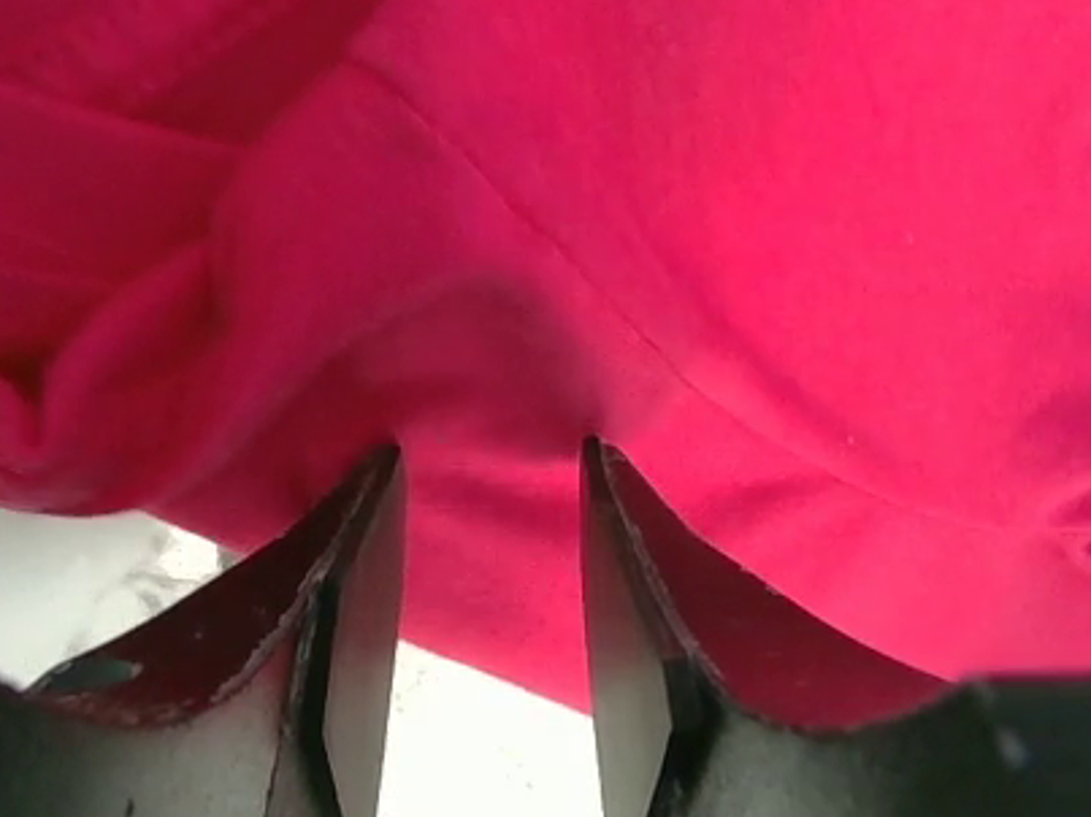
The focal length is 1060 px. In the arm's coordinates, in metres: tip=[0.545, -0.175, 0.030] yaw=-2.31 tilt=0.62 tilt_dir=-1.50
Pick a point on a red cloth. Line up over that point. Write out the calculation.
Red cloth: pixel (304, 106)
Where the gripper would land: (472, 457)
Gap right in the image ≈ -0.021 m
Gap up in the image ≈ 0.053 m
Image right, in the arm's axes = (cos(yaw), sin(yaw)) = (cos(-2.31), sin(-2.31)) = (-0.674, -0.739)
Image up, in the arm's axes = (-sin(yaw), cos(yaw)) = (0.739, -0.674)
Move = gap right × image right + gap up × image up = -0.021 × (-0.674, -0.739) + 0.053 × (0.739, -0.674) = (0.053, -0.020) m
Target = tip + move = (0.545, -0.175) + (0.053, -0.020) = (0.598, -0.195) m
Length of the move = √(0.053² + (-0.020)²) = 0.057 m
Lined up before the move (within 0.02 m)? 0.057 ≥ 0.02, so no
